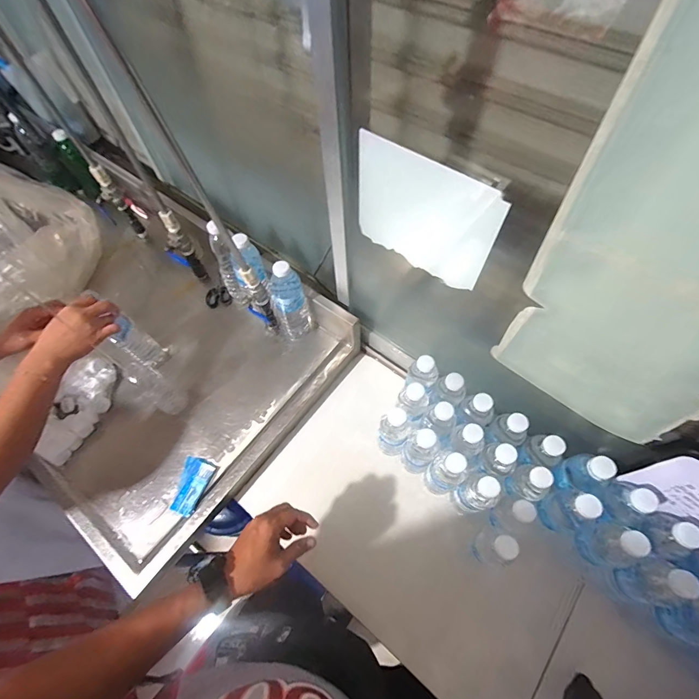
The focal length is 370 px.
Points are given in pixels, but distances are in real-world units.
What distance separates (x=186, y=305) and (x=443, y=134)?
0.700 m

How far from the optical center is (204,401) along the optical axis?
810 mm

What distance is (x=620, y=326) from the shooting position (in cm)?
42.2

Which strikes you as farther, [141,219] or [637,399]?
[141,219]

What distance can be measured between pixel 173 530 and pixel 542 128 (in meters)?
0.933

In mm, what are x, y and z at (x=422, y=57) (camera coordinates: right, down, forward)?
(117, -471, 604)

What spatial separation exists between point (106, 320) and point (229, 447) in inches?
12.89

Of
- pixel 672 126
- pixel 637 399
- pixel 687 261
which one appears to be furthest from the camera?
pixel 637 399

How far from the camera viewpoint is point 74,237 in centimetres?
95.6

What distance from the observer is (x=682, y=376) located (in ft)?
1.332

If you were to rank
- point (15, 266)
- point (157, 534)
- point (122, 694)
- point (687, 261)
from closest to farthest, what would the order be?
point (687, 261) < point (122, 694) < point (157, 534) < point (15, 266)

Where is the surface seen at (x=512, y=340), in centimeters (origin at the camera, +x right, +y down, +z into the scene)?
(24.3, -1.2, 54.5)

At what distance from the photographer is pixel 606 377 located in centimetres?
48.5

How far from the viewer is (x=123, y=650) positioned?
0.388 meters

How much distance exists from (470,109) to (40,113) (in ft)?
4.359

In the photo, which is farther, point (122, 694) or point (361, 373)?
point (361, 373)

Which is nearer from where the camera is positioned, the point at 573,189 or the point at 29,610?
the point at 573,189

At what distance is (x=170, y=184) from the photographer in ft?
3.473

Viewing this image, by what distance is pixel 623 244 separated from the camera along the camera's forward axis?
1.151 ft

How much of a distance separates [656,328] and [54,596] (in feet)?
5.365

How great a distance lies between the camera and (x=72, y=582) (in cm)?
120.5

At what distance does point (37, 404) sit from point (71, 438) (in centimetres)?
21.2

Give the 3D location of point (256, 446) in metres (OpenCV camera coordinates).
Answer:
(-0.190, 0.199, 0.743)
